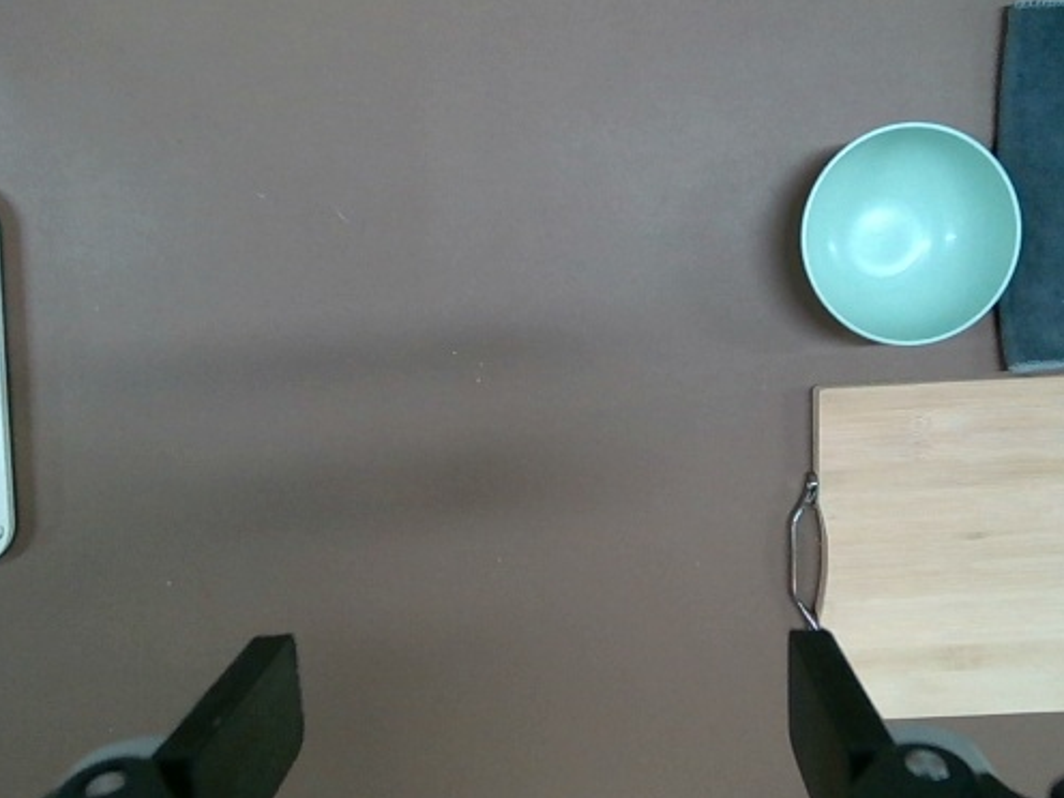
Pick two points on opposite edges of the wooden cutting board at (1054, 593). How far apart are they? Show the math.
Physical span: about 23.3 cm
Opposite edges: (1045, 379), (1060, 709)
Apparent span = sqrt((1060 - 1045)^2 + (709 - 379)^2) = 330 px
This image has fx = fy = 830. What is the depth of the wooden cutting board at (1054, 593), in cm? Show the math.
Distance = focal length * physical span / apparent span = 830 * 23.3 / 330 = 58.6 cm
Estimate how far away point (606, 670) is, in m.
0.582
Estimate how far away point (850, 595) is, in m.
0.564
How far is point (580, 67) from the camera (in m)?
0.537
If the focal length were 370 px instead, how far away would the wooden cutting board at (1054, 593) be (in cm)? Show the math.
Distance = focal length * physical span / apparent span = 370 * 23.3 / 330 = 26.1 cm
